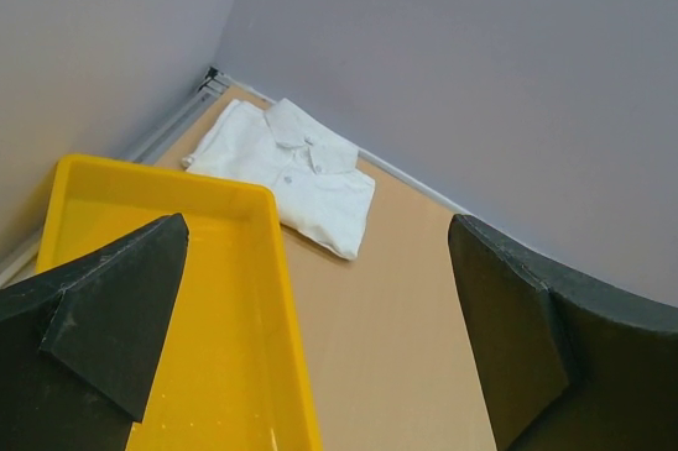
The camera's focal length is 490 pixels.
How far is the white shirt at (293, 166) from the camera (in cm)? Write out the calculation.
Actual size ≈ 26.5 cm
Endpoints: (215, 123), (367, 208)
Size in pixels = sqrt((367 - 215)^2 + (208 - 123)^2) = 174 px
Distance from the camera = focal length * actual size / size in pixels = 490 * 26.5 / 174 = 74.6 cm
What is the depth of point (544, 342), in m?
0.09
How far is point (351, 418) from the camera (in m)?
0.52
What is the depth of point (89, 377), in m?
0.09
